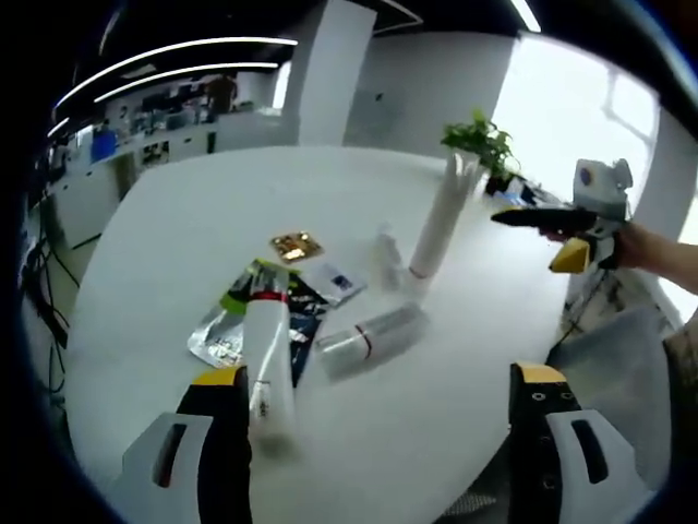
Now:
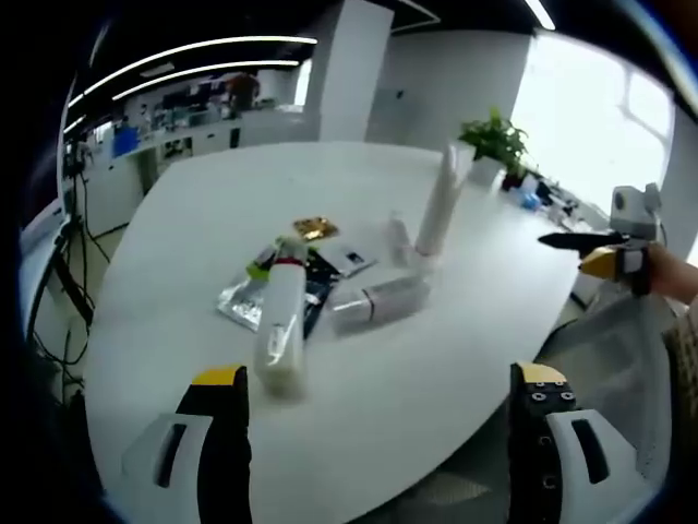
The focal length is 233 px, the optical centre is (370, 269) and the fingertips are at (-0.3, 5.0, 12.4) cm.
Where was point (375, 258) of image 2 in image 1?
[365, 281]
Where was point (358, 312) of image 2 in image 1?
[352, 352]
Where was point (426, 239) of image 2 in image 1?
[423, 259]
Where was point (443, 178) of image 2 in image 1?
[447, 190]
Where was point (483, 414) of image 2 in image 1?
[490, 449]
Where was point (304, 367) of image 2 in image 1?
[297, 420]
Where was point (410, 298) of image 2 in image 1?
[409, 332]
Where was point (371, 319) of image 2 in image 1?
[367, 358]
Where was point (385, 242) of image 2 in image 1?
[375, 262]
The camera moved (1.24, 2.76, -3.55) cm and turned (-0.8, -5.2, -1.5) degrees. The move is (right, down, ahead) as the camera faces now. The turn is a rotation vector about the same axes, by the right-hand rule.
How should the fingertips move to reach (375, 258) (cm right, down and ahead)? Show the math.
In image 1: (365, 281)
Lens distortion: small
With the camera's turn undone = (365, 281) rotated by (0.8, 5.2, 1.5) degrees = (386, 278)
Disparity in y = 278 - 258 = 20 px
Pixels from centre = 278 - 269 = 9 px
Depth = (focal length * move down - pixels from centre * move ahead) / disparity = (233 * 2.76 - 9 * (-3.55)) / 20 = (643.08 - (-31.95)) / 20 = 675.03 / 20 = 33.8 cm
Right of the camera = (x - centre x) * depth / focal length = (375 - 370) * 33.8 / 233 = 0.7 cm
Down from the camera = (y - centre y) * depth / focal length = (258 - 269) * 33.8 / 233 = -1.6 cm
Offset = (right, down, depth) - fingertips = (0.7, -1.6, 33.8) - (-0.3, 5.0, 12.4) = (1.0, -6.6, 21.4) cm
Would closing now pinch that exact spot? no
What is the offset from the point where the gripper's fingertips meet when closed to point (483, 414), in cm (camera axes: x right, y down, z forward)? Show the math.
In image 1: (490, 449)
Lens distortion: too large to triangulate
Estimated depth ~ 17.6 cm
Right of the camera ~ 11.1 cm
Down from the camera ~ 14.3 cm
Offset = (right, down, depth) - fingertips = (11.1, 14.3, 17.6) - (-0.3, 5.0, 12.4) = (11.4, 9.3, 5.2) cm
Would closing now pinch that exact spot? no
